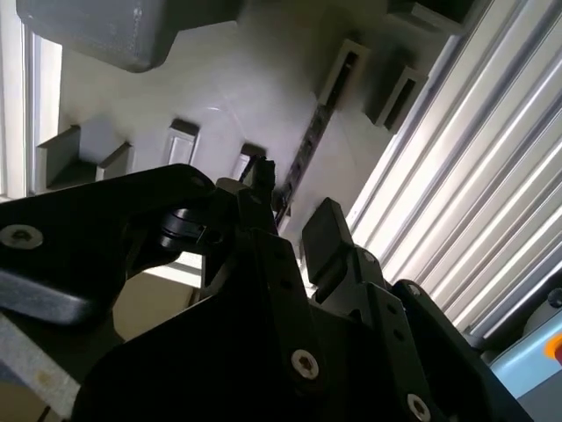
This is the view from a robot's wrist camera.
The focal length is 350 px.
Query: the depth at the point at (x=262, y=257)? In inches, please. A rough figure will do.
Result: 3 in
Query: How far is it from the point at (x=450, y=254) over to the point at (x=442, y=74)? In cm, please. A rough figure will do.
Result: 15 cm
